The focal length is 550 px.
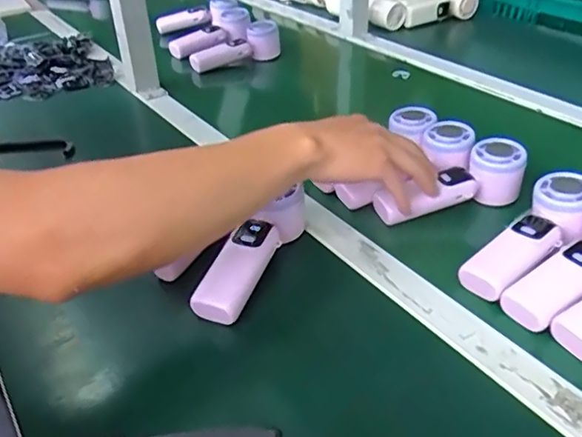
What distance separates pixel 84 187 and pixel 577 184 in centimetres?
44.0

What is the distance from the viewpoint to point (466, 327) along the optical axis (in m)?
0.45

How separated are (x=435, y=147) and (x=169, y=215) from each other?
33.8 centimetres

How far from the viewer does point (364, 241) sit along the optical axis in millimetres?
546

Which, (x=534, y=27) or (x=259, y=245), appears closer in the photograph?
(x=259, y=245)

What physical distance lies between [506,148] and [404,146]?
0.14 meters

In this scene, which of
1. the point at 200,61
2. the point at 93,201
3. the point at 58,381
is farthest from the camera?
the point at 200,61

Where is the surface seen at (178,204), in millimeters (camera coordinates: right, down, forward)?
(-81, -10, 398)

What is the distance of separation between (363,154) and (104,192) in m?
0.23

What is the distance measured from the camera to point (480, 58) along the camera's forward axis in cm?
113.7

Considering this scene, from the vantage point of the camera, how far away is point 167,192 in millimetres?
395

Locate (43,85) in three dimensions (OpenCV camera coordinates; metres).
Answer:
(-0.387, -0.208, 0.863)

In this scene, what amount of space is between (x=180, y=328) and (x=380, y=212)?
240 millimetres

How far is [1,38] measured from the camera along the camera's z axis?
39.58 inches

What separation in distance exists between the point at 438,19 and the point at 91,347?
3.059 ft

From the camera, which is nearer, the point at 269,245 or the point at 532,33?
the point at 269,245

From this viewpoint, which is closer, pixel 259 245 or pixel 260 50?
pixel 259 245

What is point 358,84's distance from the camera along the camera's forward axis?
1.11 metres

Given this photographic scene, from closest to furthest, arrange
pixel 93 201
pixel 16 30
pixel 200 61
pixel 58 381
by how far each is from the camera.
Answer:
pixel 93 201 < pixel 58 381 < pixel 200 61 < pixel 16 30

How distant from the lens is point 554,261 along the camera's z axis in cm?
48.1

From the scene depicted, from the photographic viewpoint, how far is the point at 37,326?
0.45 m

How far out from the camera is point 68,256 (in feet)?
1.18

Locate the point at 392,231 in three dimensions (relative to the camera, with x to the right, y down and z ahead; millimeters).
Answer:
(107, 14, 579)
